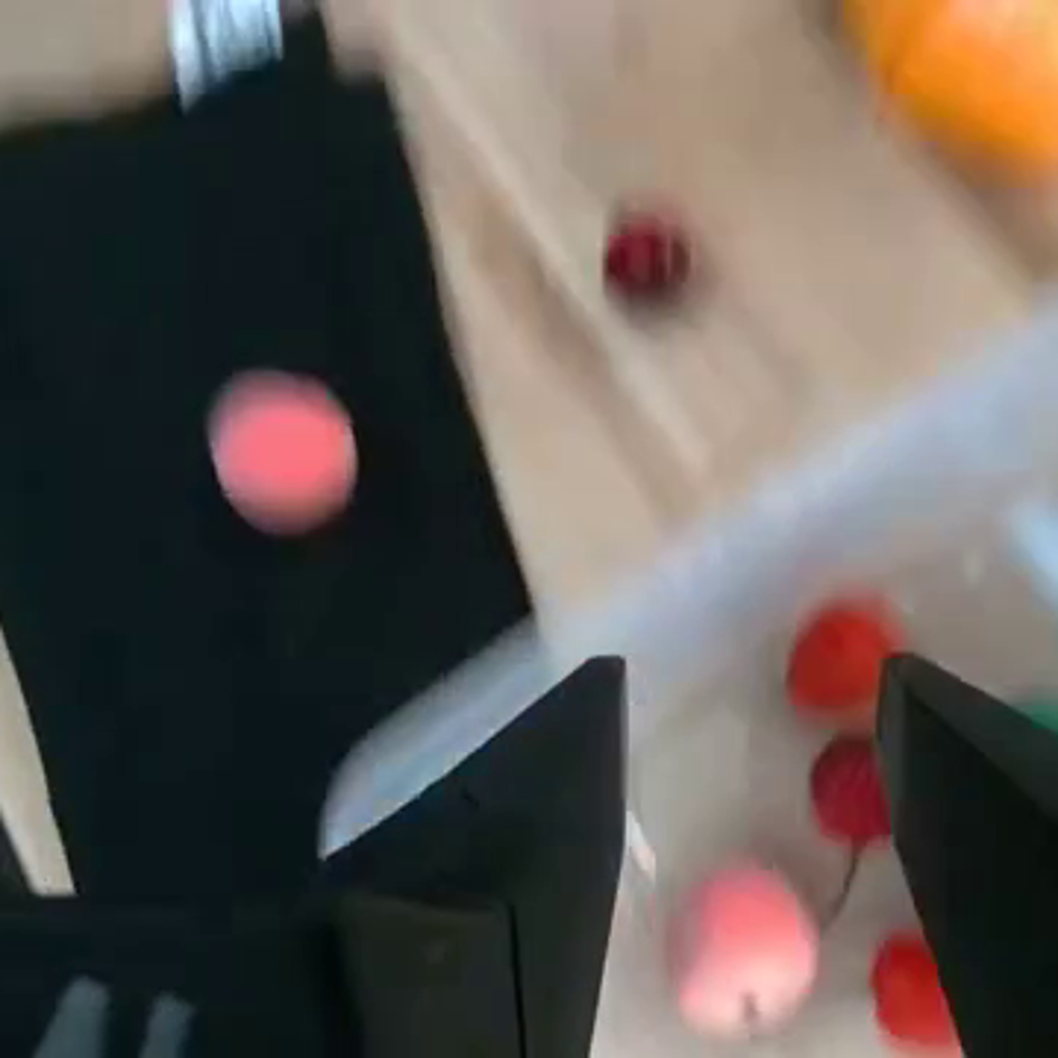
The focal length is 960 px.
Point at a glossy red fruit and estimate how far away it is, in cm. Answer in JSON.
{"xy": [847, 789], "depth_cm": 21.0}
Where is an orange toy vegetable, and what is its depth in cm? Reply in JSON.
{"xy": [991, 69], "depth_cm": 20.0}
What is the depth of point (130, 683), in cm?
25.1
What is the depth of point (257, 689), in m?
0.25
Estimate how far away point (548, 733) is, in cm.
8.3
